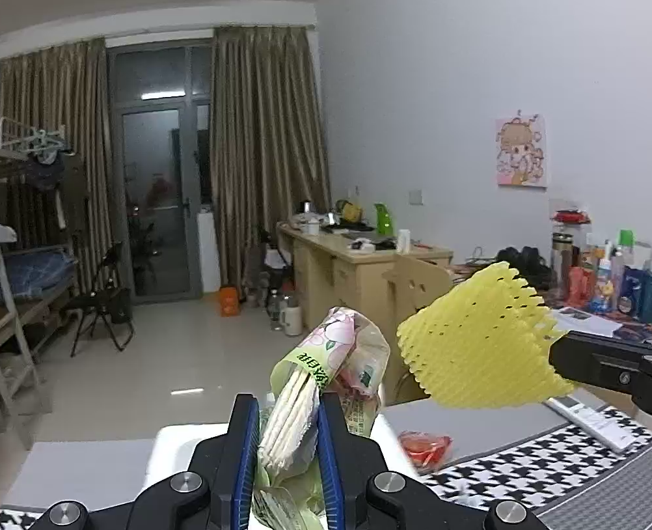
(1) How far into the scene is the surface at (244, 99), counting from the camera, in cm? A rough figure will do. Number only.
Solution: 358
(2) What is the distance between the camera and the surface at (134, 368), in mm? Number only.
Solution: 2322
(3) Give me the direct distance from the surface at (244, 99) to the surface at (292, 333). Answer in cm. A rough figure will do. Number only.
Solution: 226
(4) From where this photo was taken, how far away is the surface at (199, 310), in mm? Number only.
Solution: 3529
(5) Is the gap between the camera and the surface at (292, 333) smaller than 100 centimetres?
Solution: No.
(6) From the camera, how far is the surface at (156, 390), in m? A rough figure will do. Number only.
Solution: 2.06
